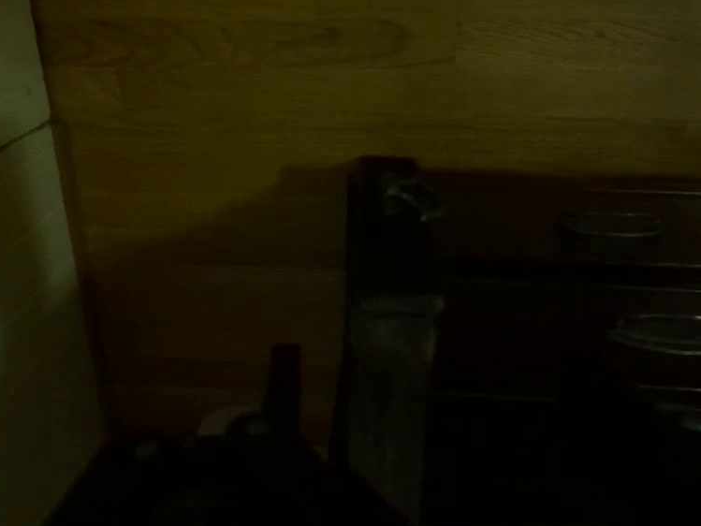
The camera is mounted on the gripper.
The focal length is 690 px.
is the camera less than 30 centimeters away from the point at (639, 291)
no
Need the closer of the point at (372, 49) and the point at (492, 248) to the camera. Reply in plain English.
It looks like the point at (492, 248) is nearer.
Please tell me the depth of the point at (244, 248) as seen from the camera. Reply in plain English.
About 101.2 centimeters from the camera.
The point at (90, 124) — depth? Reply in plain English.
94.0 centimeters.
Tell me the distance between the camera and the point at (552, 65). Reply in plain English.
About 87.9 centimeters.
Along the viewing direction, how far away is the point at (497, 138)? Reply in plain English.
I'd say 92.3 centimeters.
